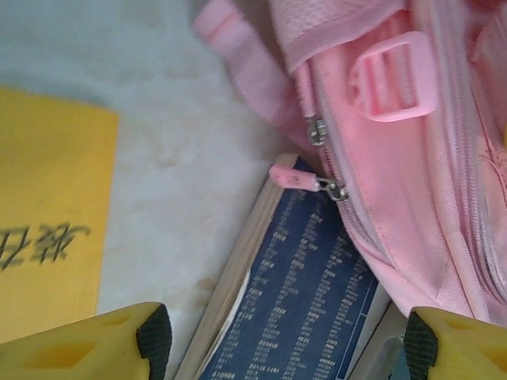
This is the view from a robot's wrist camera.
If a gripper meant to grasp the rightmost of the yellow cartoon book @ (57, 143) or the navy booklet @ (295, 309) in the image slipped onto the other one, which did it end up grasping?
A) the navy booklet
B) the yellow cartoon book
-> B)
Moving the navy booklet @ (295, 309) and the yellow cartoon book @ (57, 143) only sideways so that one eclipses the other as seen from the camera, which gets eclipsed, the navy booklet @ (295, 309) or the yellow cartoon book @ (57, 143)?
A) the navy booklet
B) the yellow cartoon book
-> A)
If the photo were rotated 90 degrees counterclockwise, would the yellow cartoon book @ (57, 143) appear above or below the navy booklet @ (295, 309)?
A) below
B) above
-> A)
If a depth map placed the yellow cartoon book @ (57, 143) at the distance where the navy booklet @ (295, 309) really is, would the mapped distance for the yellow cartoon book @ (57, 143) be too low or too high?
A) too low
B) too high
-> B)
